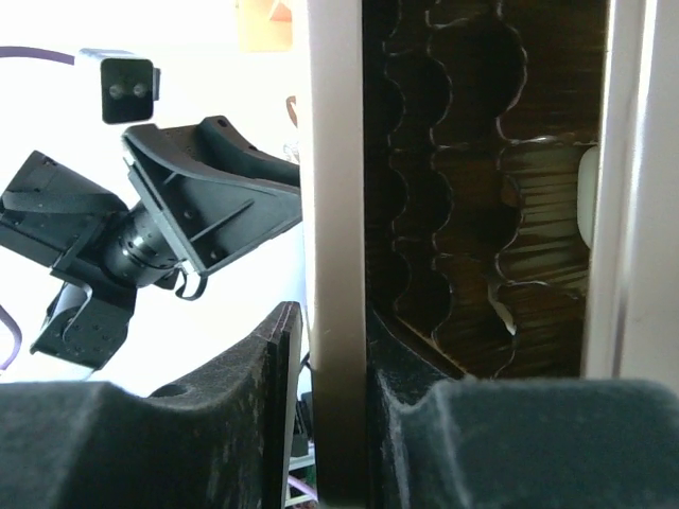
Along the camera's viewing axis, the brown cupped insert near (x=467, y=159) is 165 millimetres out.
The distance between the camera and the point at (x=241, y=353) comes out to 94 millimetres.
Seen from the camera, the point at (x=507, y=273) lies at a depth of 132 millimetres.
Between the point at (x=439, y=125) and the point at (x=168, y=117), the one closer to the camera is the point at (x=439, y=125).
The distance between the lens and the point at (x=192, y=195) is 256 millimetres.
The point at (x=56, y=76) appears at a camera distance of 626 millimetres.
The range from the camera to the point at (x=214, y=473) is 63 millimetres.
